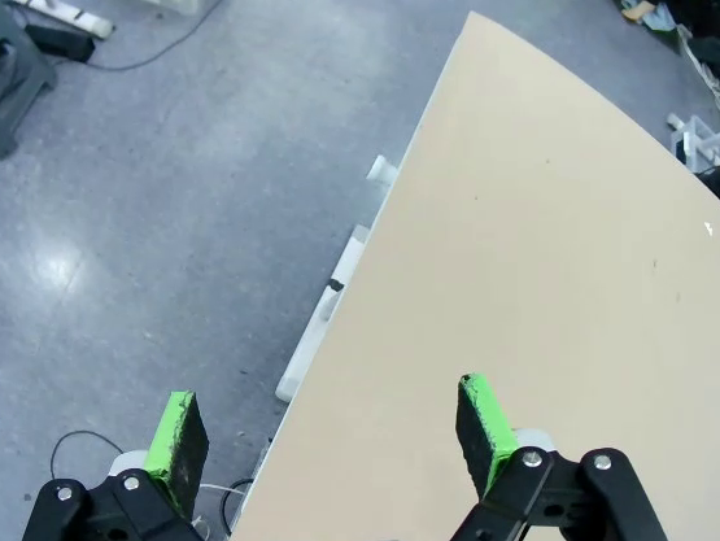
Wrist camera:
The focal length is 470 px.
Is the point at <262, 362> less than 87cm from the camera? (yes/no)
no
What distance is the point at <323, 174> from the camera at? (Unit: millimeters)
1424mm
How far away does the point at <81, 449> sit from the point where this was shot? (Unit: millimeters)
1120mm
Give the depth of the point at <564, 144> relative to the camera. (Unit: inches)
19.2in
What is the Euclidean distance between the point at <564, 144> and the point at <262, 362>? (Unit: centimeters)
102.3cm
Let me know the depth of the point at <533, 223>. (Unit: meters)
0.456m
